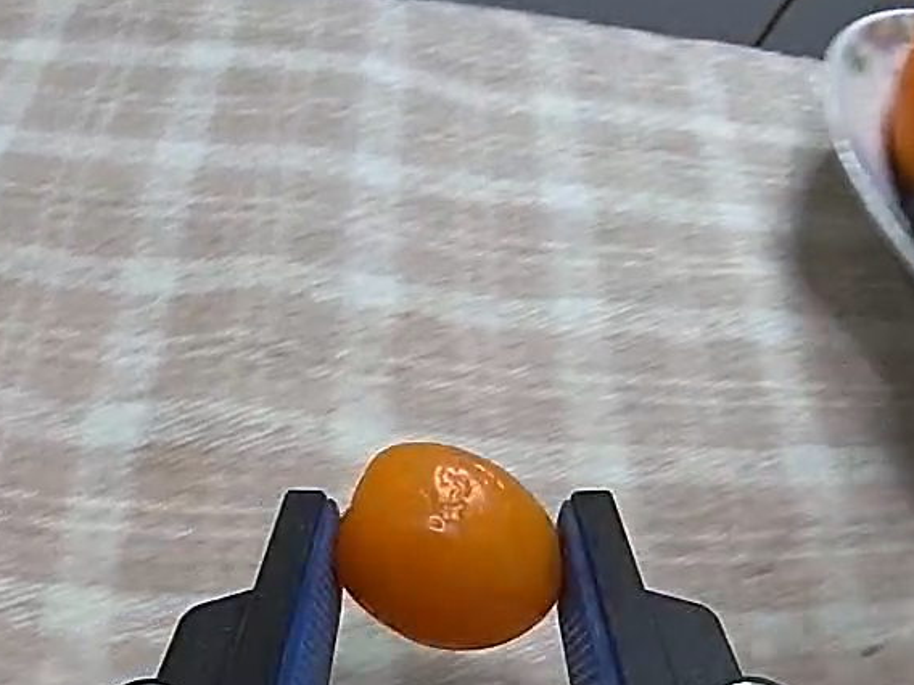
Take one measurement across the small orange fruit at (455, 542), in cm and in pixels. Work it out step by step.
Real size: about 2.4 cm
Edges: (408, 637), (495, 463)
Size in the image = sqrt((495 - 408)^2 + (637 - 463)^2) = 195 px
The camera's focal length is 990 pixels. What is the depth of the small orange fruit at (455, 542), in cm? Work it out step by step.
Distance = focal length * real size / size in the image = 990 * 2.4 / 195 = 12.2 cm
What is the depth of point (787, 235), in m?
0.258
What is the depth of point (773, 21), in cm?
48.8
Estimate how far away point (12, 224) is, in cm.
20.8
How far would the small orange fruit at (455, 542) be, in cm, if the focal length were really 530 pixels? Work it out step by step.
Distance = focal length * real size / size in the image = 530 * 2.4 / 195 = 6.5 cm
